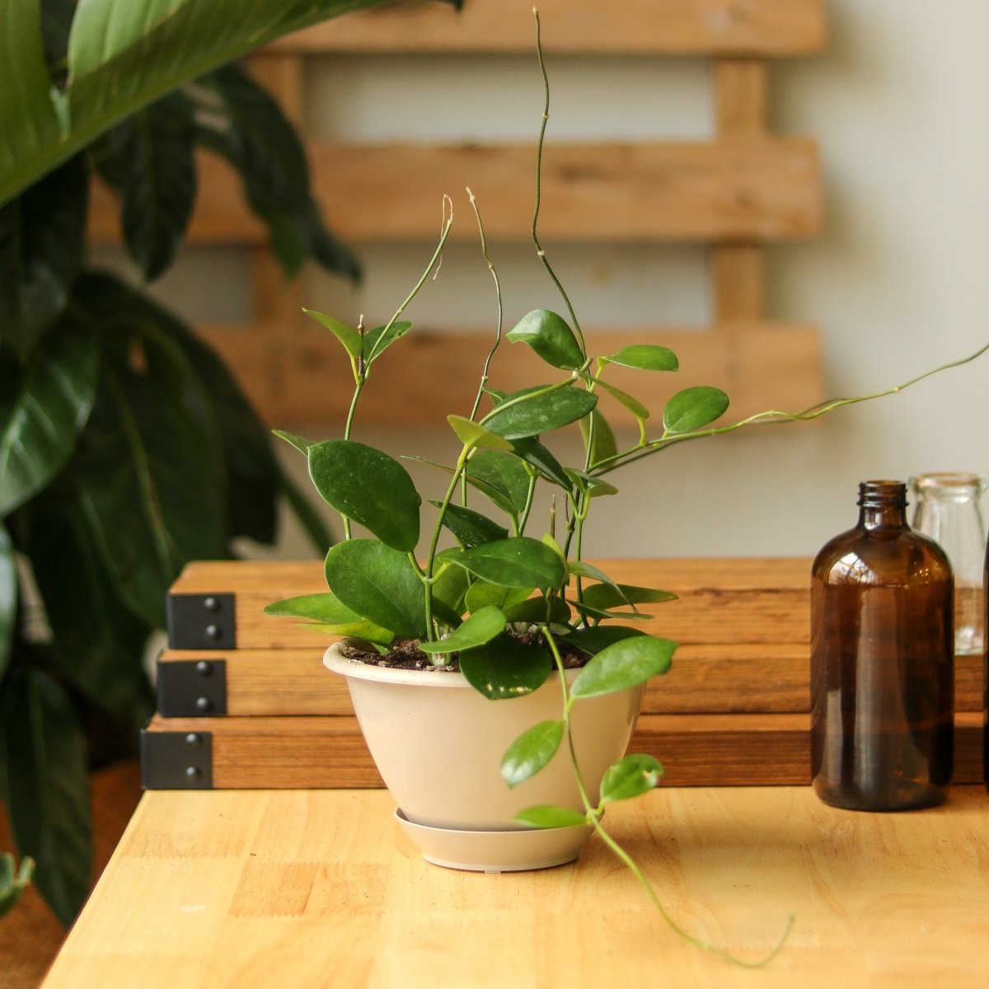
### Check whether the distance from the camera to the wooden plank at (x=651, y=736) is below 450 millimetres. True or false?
false

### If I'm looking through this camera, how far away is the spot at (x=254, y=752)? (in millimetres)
Looks like 1027 millimetres.

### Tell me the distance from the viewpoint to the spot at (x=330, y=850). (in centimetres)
Around 93.8 centimetres.

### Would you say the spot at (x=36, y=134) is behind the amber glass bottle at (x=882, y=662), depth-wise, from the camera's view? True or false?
true

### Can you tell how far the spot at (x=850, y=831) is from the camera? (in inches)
Approximately 37.3 inches.

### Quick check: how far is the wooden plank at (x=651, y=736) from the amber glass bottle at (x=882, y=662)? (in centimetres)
About 14.2 centimetres.

